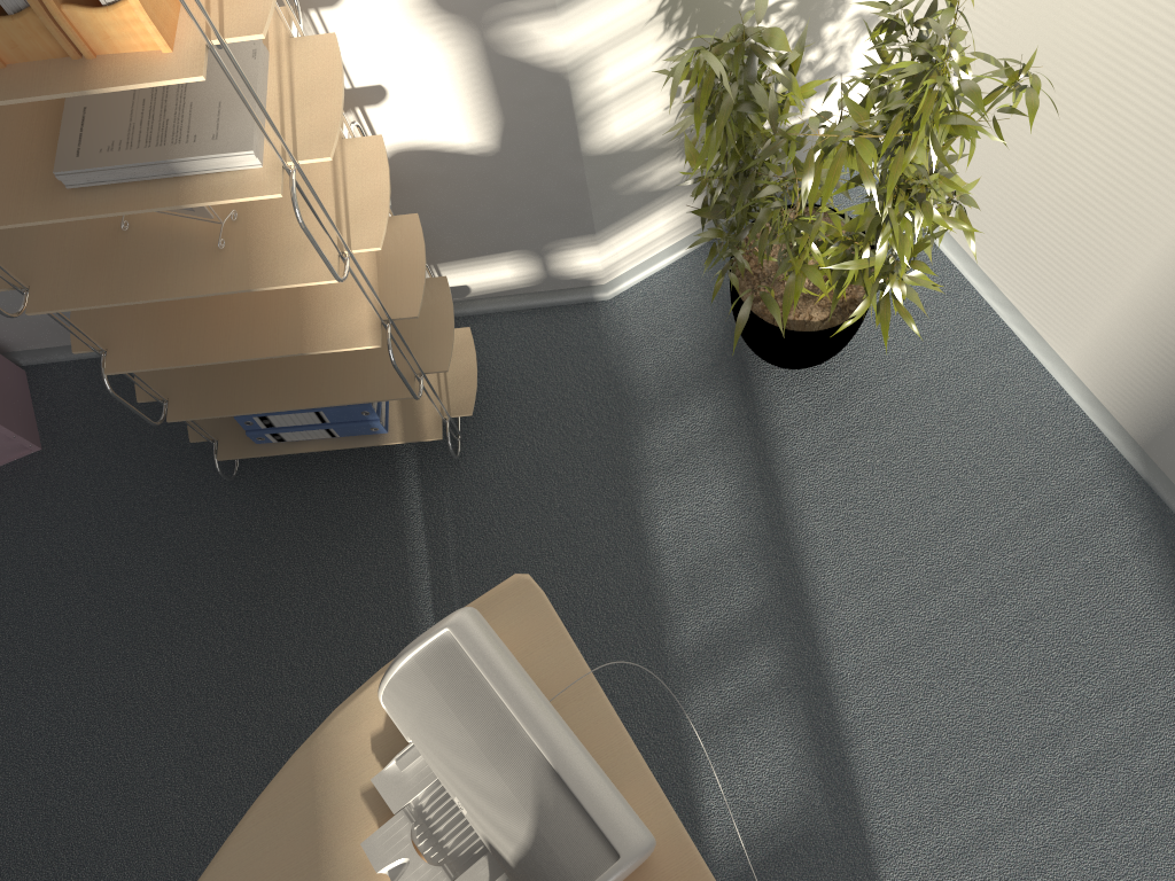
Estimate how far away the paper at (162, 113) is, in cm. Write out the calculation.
Endpoints: (60, 124), (266, 101)
Real size: about 31.1 cm
Size in pixels = sqrt((266 - 60)^2 + (124 - 101)^2) = 207 px
Focal length: about 1020 px
Distance = focal length * real size / size in pixels = 1020 * 31.1 / 207 = 153.2 cm
